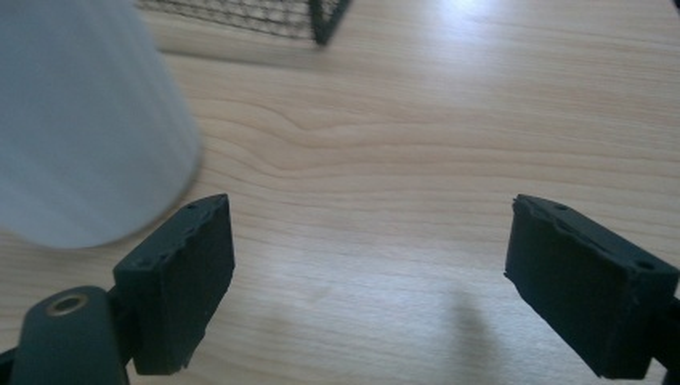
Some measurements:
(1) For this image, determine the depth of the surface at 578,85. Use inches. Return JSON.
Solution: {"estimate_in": 6.9}
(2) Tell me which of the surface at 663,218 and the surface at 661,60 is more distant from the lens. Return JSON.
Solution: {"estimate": "surface at 661,60"}
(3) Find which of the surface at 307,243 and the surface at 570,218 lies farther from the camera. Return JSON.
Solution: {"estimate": "surface at 307,243"}
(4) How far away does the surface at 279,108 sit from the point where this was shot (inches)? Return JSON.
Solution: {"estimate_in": 7.0}
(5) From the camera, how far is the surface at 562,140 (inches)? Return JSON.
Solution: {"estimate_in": 6.2}
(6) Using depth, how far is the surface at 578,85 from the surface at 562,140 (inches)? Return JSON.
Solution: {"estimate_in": 1.6}
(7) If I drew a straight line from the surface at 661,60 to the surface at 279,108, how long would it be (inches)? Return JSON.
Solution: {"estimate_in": 7.9}
